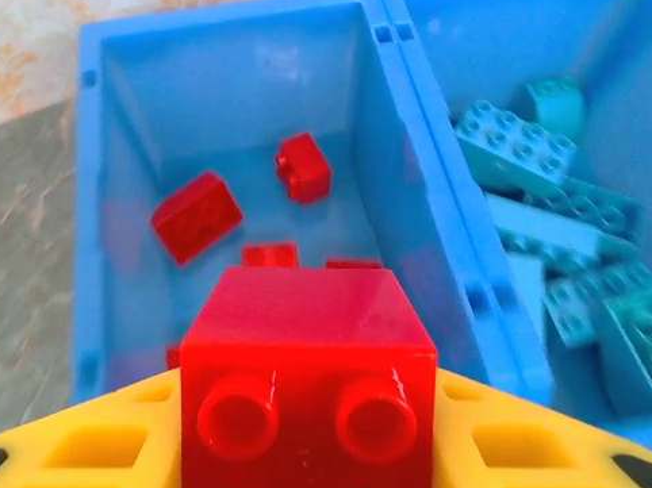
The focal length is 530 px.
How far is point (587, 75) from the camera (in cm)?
33.5
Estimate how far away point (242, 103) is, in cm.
31.7
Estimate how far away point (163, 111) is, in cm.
31.0
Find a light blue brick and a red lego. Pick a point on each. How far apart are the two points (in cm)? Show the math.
Light blue brick: pixel (511, 153), depth ~ 30.0 cm
Red lego: pixel (307, 369), depth ~ 6.5 cm
Offset in the image plane ~ 12.8 cm
Depth offset = 30.0 - 6.5 = 23.5 cm
Distance = sqrt(offset in the image plane**2 + depth offset**2) = sqrt(12.8**2 + 23.5**2) = 26.8 cm
